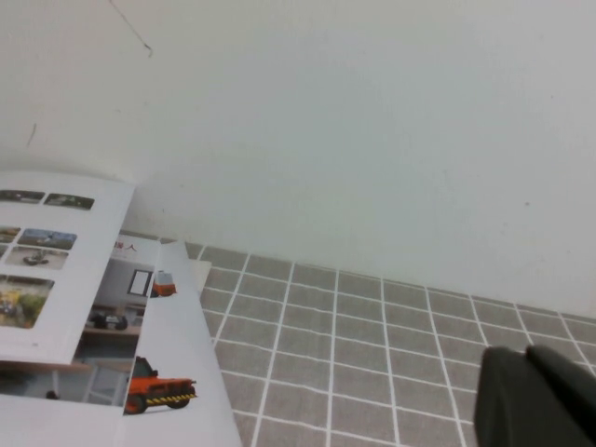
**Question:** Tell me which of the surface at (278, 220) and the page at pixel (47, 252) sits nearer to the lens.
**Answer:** the page at pixel (47, 252)

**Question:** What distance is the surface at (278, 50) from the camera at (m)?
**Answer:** 0.501 metres

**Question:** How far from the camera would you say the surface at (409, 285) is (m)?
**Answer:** 0.605 metres

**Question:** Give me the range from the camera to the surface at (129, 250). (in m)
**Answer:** 0.538 metres

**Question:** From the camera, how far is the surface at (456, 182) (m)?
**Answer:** 0.550 metres

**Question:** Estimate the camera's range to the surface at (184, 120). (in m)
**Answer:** 0.541 metres

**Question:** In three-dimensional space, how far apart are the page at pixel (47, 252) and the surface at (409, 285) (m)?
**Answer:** 0.357 metres

